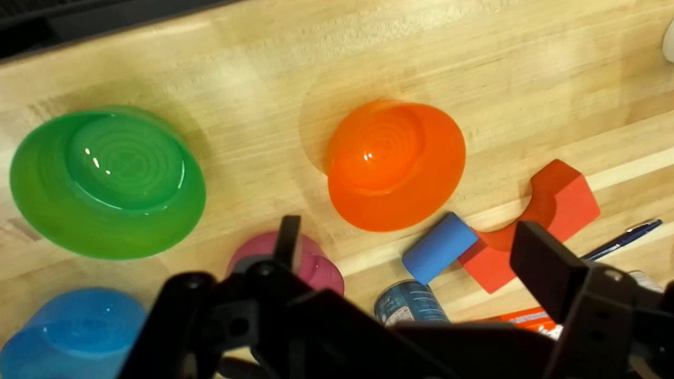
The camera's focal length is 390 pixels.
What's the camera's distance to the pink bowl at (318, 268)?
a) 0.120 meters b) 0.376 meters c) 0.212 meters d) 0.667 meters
b) 0.376 meters
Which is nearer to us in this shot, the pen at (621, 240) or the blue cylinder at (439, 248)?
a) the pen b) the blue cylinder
b) the blue cylinder
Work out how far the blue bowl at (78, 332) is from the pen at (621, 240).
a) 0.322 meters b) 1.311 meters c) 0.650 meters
c) 0.650 meters
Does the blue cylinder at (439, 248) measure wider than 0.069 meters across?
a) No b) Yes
a) No
